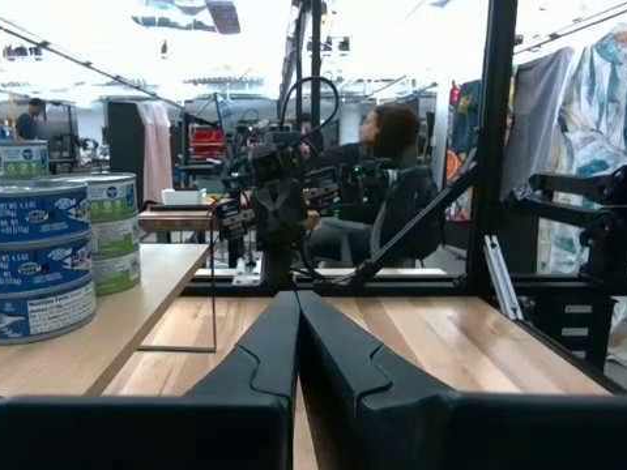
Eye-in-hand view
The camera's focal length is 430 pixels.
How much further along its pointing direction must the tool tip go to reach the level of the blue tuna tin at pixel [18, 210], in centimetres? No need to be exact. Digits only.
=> 14
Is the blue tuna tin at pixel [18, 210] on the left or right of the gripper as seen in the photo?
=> left
